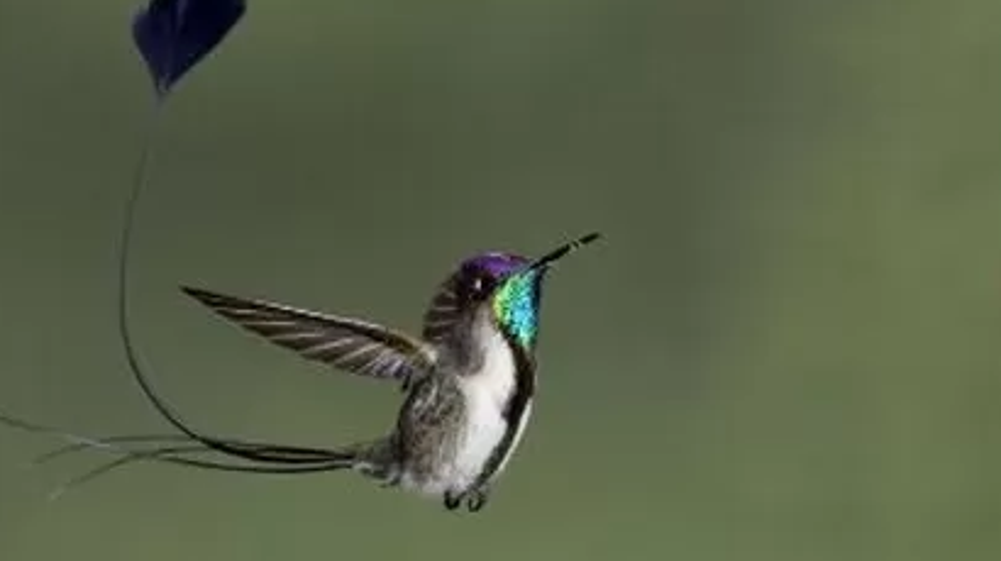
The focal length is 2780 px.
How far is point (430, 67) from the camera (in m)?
0.535
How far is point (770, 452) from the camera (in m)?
0.530
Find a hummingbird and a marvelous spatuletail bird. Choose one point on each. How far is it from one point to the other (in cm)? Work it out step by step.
Hummingbird: pixel (430, 374), depth ≈ 51.0 cm
Marvelous spatuletail bird: pixel (433, 367), depth ≈ 51.1 cm
Difference in the image plane ≈ 0.1 cm
Depth difference = 51.1 - 51.0 = 0.1 cm
Total distance = √(difference in the image plane² + depth difference²) = √(0.1² + 0.1²) = 0.1 cm
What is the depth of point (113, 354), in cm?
53.3
